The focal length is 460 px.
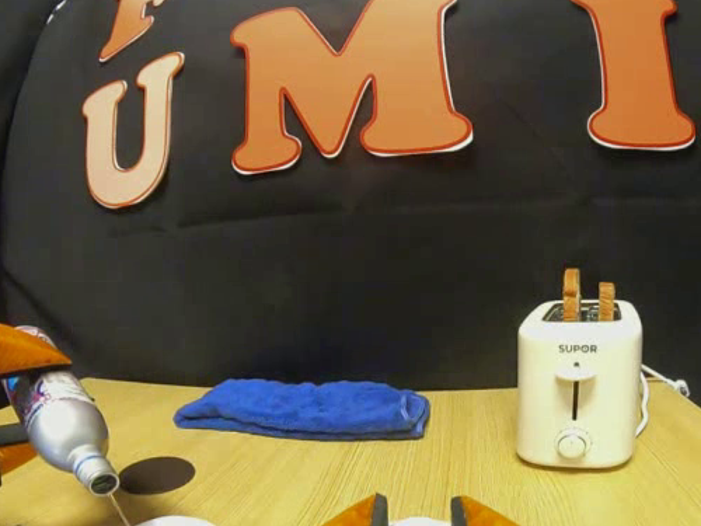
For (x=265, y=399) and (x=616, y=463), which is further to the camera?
(x=265, y=399)

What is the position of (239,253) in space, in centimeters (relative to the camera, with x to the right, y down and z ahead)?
(-18.6, -2.1, 73.2)

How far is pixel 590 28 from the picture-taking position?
468 mm

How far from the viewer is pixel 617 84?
464 mm

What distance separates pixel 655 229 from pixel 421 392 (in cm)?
44.0

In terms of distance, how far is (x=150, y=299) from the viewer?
0.813 metres

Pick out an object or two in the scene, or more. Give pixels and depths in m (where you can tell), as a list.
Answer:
- cream toaster (578,385): 0.341 m
- folded blue cloth (306,406): 0.601 m
- bottle (63,431)

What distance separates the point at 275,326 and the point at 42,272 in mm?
728

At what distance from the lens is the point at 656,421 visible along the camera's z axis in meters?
0.403

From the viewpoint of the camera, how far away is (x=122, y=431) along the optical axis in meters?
0.582

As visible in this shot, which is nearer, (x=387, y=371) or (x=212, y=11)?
(x=387, y=371)

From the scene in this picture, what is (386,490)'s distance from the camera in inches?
15.19

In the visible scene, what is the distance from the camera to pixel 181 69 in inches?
30.25

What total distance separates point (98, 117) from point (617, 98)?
1011 millimetres

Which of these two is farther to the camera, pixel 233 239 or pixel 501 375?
pixel 233 239

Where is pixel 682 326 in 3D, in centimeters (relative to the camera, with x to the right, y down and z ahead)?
(44.4, 8.7, 47.9)

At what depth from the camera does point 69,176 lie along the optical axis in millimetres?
902

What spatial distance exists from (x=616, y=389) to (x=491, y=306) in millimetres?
280
